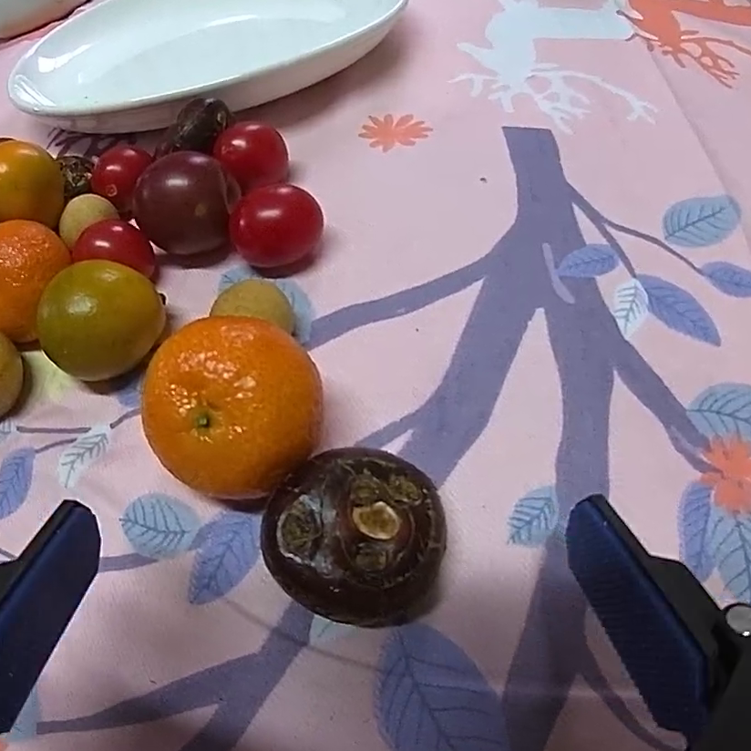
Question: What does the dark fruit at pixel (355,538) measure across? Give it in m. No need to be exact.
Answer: The dark fruit at pixel (355,538) measures 0.04 meters across.

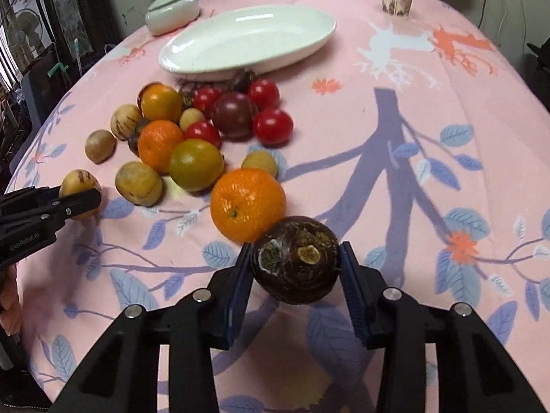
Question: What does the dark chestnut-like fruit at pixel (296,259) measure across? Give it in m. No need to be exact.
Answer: The dark chestnut-like fruit at pixel (296,259) measures 0.04 meters across.

